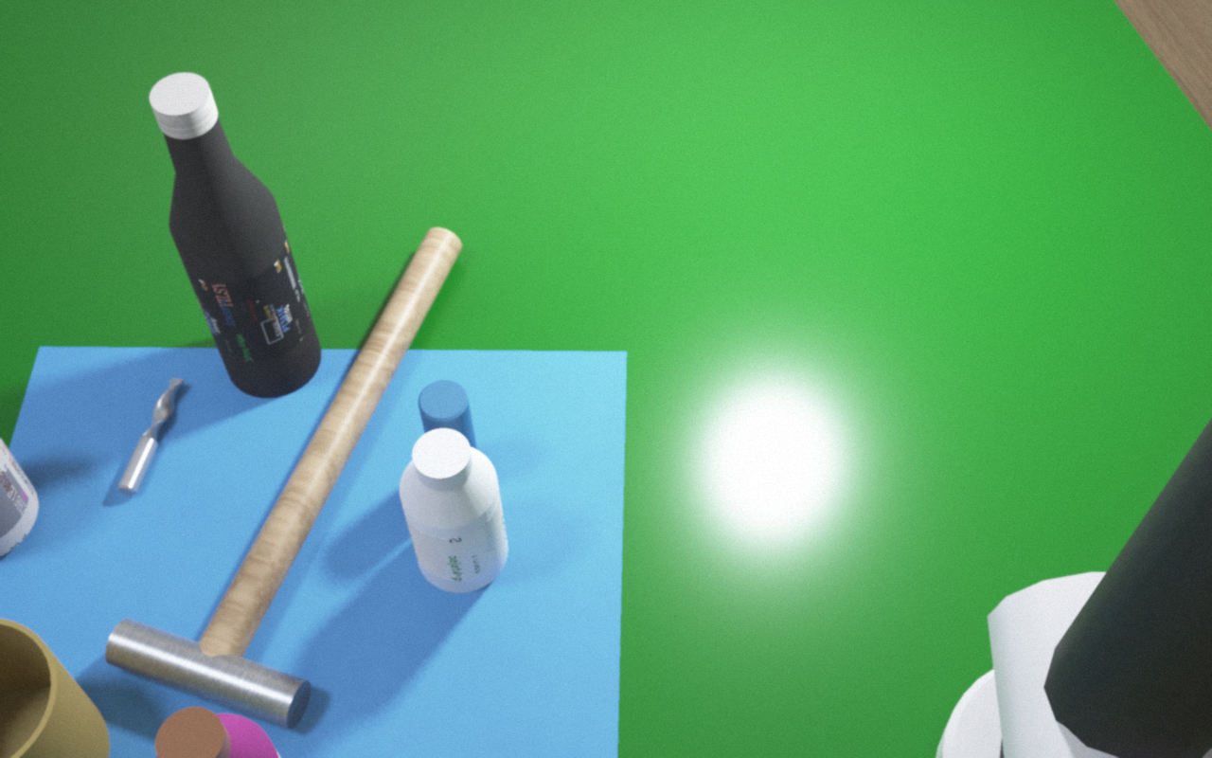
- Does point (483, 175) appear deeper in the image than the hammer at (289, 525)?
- yep
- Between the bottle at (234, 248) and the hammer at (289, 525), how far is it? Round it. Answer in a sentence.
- The Euclidean distance from the hammer at (289, 525) to the bottle at (234, 248) measures 16 centimeters.
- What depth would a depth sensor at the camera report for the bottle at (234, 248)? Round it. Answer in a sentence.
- Relative to the camera, the bottle at (234, 248) sits at a depth of 80 centimeters.
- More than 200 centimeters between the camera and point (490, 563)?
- nope
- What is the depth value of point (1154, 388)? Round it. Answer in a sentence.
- In camera coordinates, point (1154, 388) has a depth of 90 centimeters.
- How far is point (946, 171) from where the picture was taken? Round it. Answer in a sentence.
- The camera sees point (946, 171) at a depth of 101 centimeters.
